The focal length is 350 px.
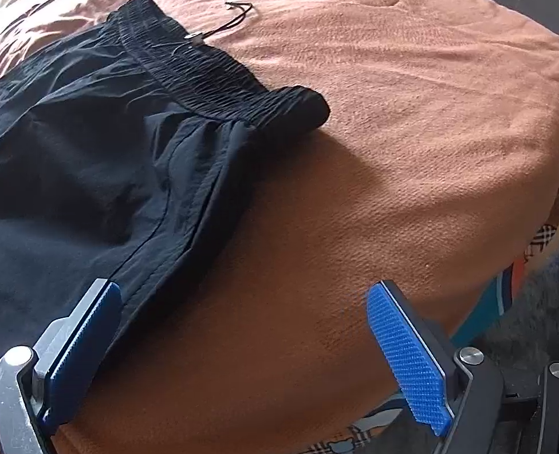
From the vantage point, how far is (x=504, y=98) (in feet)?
0.645

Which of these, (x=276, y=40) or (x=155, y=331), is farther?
(x=276, y=40)

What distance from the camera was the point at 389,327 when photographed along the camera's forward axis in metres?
0.102

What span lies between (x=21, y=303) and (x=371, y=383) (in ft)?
0.583

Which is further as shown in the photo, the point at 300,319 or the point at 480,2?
the point at 480,2

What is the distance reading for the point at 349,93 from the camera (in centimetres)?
21.2

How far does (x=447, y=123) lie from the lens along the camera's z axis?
19.2cm

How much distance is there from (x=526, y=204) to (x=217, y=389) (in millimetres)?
183

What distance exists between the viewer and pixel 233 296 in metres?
0.152

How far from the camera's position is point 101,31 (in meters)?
0.315

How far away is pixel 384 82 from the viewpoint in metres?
0.215

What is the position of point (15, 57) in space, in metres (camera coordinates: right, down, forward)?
(-0.358, -0.227, 0.362)

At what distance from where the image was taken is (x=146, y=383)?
134 mm

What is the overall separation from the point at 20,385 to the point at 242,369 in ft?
0.304

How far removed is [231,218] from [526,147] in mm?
174

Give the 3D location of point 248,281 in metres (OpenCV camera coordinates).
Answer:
(-0.013, 0.023, 0.155)

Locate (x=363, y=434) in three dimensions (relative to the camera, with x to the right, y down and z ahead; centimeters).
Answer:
(8.1, 19.2, 29.3)

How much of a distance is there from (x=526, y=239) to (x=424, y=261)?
8.5 centimetres

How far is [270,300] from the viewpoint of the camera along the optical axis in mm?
151

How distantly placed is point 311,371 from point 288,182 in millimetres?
90

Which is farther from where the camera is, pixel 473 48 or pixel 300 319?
pixel 473 48
